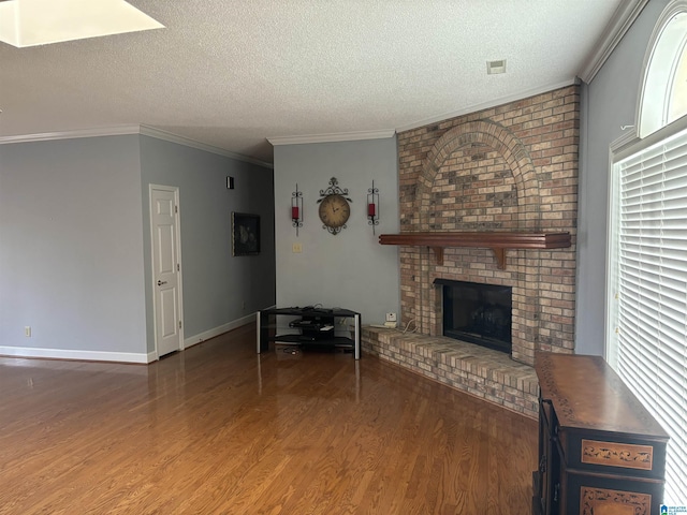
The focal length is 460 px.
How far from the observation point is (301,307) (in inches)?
227

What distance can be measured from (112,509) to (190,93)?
3.00 metres

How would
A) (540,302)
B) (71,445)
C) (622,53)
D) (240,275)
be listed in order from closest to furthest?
(622,53), (71,445), (540,302), (240,275)

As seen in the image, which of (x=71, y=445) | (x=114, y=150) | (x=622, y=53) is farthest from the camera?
(x=114, y=150)

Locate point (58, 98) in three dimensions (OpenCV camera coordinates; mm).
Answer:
(-2389, -1336, 3854)

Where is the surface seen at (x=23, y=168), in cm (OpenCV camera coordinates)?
(-374, -103, 536)

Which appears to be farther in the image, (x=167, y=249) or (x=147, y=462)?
(x=167, y=249)

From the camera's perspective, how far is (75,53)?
290cm

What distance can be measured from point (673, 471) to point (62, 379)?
4974 millimetres

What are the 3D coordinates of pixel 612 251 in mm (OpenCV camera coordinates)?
(1622, -36, 2773)

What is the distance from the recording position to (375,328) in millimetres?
5340

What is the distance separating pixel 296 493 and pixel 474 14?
2.77 m

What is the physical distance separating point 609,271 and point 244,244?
5304mm

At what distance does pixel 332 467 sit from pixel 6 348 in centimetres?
483

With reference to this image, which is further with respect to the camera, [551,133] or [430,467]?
[551,133]

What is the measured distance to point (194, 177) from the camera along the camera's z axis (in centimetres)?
591

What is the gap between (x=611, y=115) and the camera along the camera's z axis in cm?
276

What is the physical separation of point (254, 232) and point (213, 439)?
4.50 metres

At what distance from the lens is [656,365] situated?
2061mm

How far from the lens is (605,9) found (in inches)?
93.8

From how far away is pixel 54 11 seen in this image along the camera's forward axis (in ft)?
9.03

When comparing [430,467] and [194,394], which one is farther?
[194,394]

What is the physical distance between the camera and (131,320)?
16.8ft
